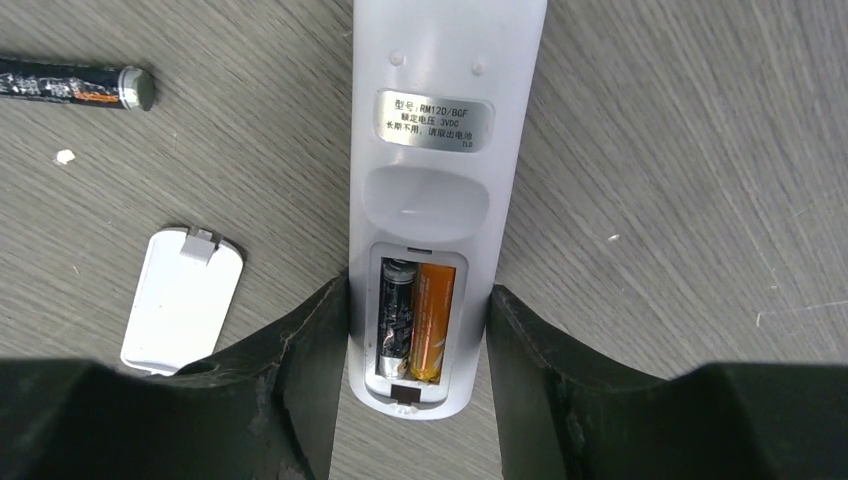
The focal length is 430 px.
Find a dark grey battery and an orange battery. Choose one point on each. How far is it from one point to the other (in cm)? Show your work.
Dark grey battery: at (396, 319), depth ≈ 13.0 cm
Orange battery: at (437, 275), depth ≈ 12.3 cm
Gap across the image ≈ 1.8 cm
Depth gap = 13.0 - 12.3 = 0.7 cm
Distance = √(gap across the image² + depth gap²) = √(1.8² + 0.7²) = 1.9 cm
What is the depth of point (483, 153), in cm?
10.9
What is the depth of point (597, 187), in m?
0.147
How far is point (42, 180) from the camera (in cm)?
11.9
